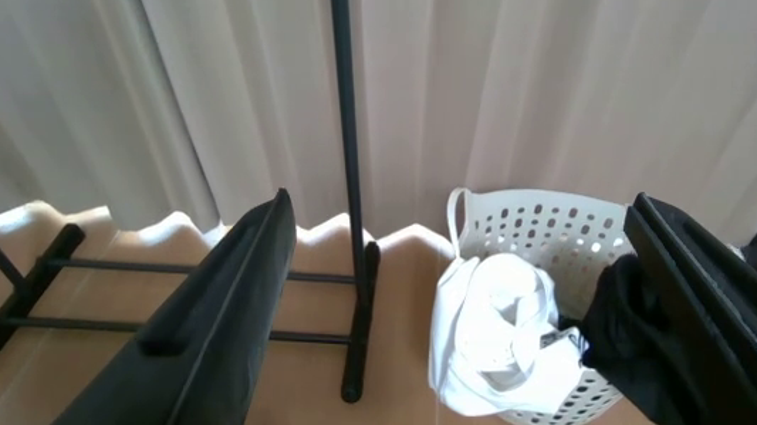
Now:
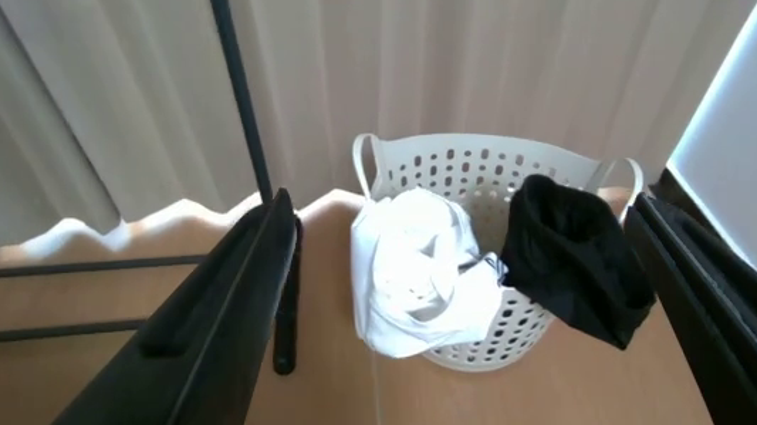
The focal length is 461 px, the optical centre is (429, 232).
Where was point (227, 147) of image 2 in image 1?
[322, 173]
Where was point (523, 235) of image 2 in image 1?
[610, 314]
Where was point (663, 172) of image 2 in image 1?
[756, 236]
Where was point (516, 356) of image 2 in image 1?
[581, 423]
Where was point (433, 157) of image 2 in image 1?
[520, 210]
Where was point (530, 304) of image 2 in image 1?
[606, 385]
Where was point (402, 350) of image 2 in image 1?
[472, 410]
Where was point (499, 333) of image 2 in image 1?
[569, 404]
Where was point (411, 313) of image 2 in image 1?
[485, 375]
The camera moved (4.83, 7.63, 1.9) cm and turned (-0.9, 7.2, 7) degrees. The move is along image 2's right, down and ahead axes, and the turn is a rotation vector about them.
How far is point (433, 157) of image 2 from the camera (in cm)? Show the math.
In image 1: (520, 210)
Lens distortion: small
With the camera's turn undone = (520, 210) rotated by (0.9, -7.2, -7) degrees = (457, 196)
Disparity in y = 196 - 157 = 39 px
Pixels from centre = 196 - 232 = -36 px
Depth = (focal length · move down - pixels from centre · move ahead) / disparity = (461 · 7.63 - (-36) · 1.9) / 39 = (3517.43 - (-68.4)) / 39 = 3585.83 / 39 = 91.9 cm
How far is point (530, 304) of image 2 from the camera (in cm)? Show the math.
In image 1: (606, 385)
Lens distortion: small
With the camera's turn undone = (606, 385) rotated by (0.9, -7.2, -7) degrees = (558, 353)
Disparity in y = 353 - 304 = 49 px
Pixels from centre = 353 - 232 = 121 px
Depth = (focal length · move down - pixels from centre · move ahead) / disparity = (461 · 7.63 - 121 · 1.9) / 49 = (3517.43 - 229.9) / 49 = 3287.53 / 49 = 67.1 cm
